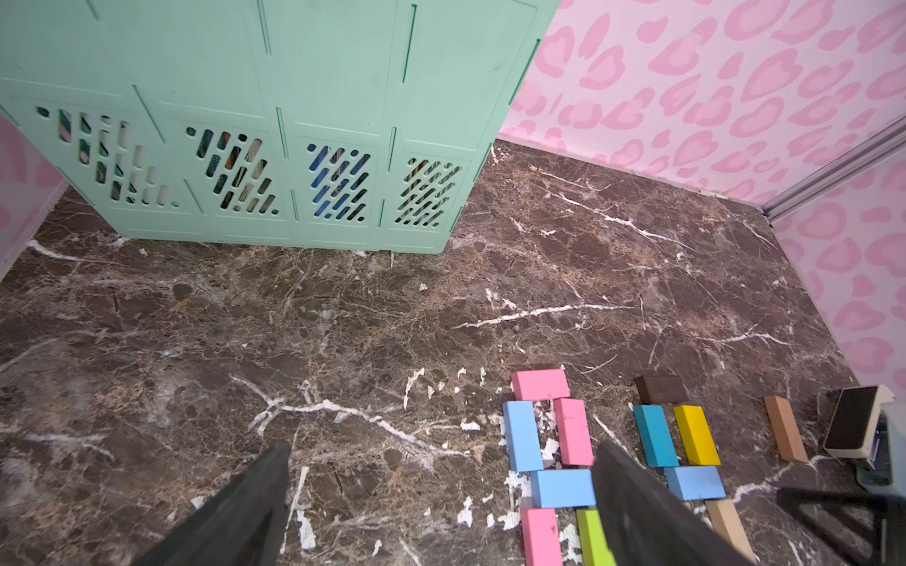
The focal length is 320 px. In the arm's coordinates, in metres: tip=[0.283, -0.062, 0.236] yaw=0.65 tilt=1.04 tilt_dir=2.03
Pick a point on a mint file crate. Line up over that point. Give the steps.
Mint file crate: at (284, 122)
Spot straight below the gripper: (364, 478)
Gap right in the picture: about -0.098 m
Gap up in the picture: about 0.205 m
Picture right, in the arm's axes = (cos(yaw), sin(yaw)) = (cos(0.65), sin(0.65)) = (0.796, 0.605)
Picture up, in the arm's axes = (-sin(yaw), cos(yaw)) = (-0.605, 0.796)
Move = gap right * picture right + gap up * picture up = -0.098 * (0.796, 0.605) + 0.205 * (-0.605, 0.796) = (-0.202, 0.104) m
Goal = tip + move = (0.283, -0.062) + (-0.202, 0.104) = (0.081, 0.042) m
Distance to move = sqrt((-0.202)^2 + 0.104^2) = 0.227 m
Already lined up (within 0.02 m)? 0.227 >= 0.02, so no
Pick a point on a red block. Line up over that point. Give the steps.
Red block: at (577, 454)
Spot straight below the gripper: (364, 478)
Gap right in the picture: about 0.209 m
Gap up in the picture: about 0.020 m
Picture right, in the arm's axes = (cos(yaw), sin(yaw)) = (cos(0.65), sin(0.65)) = (0.796, 0.605)
Picture up, in the arm's axes = (-sin(yaw), cos(yaw)) = (-0.605, 0.796)
Move = gap right * picture right + gap up * picture up = 0.209 * (0.796, 0.605) + 0.020 * (-0.605, 0.796) = (0.154, 0.142) m
Goal = tip + move = (0.283, -0.062) + (0.154, 0.142) = (0.437, 0.080) m
Distance to move = sqrt(0.154^2 + 0.142^2) = 0.209 m
Already lined up (within 0.02 m)? 0.209 >= 0.02, so no
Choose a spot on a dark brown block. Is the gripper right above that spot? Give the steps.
Dark brown block: at (658, 387)
Spot straight below the gripper: (364, 478)
Gap right in the picture: about 0.349 m
Gap up in the picture: about 0.093 m
Picture right, in the arm's axes = (cos(yaw), sin(yaw)) = (cos(0.65), sin(0.65)) = (0.796, 0.605)
Picture up, in the arm's axes = (-sin(yaw), cos(yaw)) = (-0.605, 0.796)
Move = gap right * picture right + gap up * picture up = 0.349 * (0.796, 0.605) + 0.093 * (-0.605, 0.796) = (0.222, 0.285) m
Goal = tip + move = (0.283, -0.062) + (0.222, 0.285) = (0.505, 0.223) m
Distance to move = sqrt(0.222^2 + 0.285^2) = 0.361 m
Lined up (within 0.02 m)? 0.361 >= 0.02, so no
